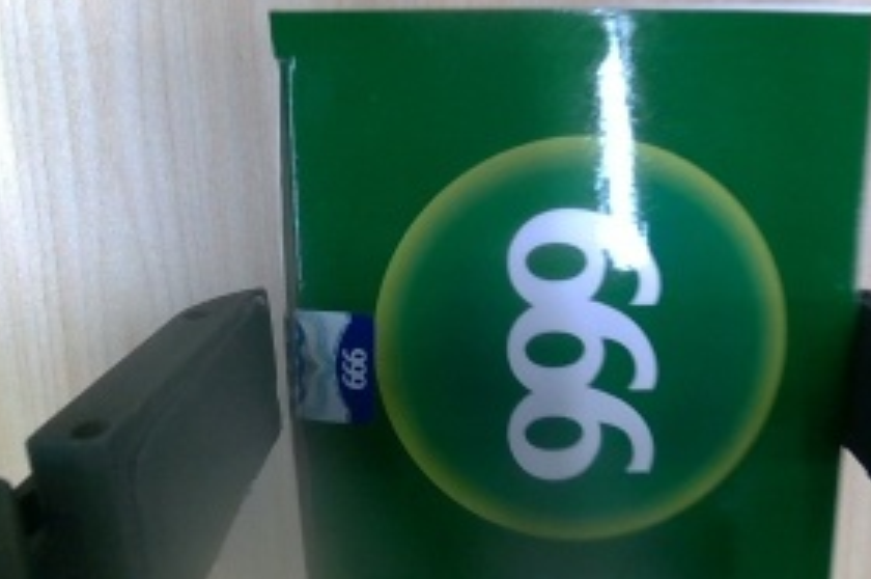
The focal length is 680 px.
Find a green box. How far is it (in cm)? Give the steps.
Pixel: (577, 172)
Edge pixels: (293, 322), (850, 322)
Size in pixels = 850 - 293 = 557 px
Actual size ≈ 6.8 cm
Distance = focal length * actual size / size in pixels = 680 * 6.8 / 557 = 8.3 cm
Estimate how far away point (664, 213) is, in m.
0.079
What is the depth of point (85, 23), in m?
0.151
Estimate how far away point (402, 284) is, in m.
0.080
